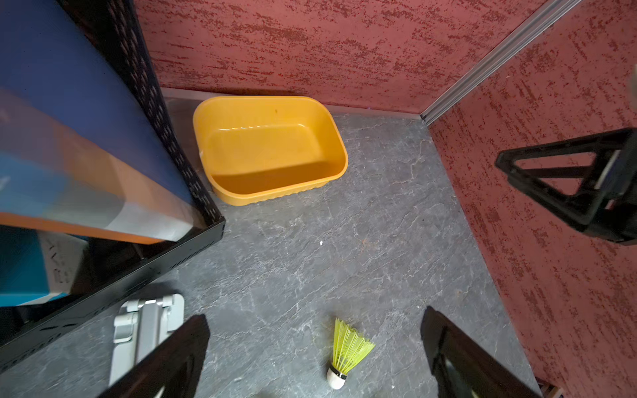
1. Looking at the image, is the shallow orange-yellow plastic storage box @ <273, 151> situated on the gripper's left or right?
left
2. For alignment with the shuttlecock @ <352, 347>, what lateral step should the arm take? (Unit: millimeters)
right by 53 millimeters
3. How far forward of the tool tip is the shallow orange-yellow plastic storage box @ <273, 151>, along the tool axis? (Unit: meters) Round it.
approximately 0.36 meters
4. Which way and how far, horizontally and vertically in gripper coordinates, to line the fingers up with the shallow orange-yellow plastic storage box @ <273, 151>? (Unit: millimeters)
left by 81 millimeters and down by 33 millimeters
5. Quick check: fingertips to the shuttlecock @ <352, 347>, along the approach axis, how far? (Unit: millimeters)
approximately 130 millimeters
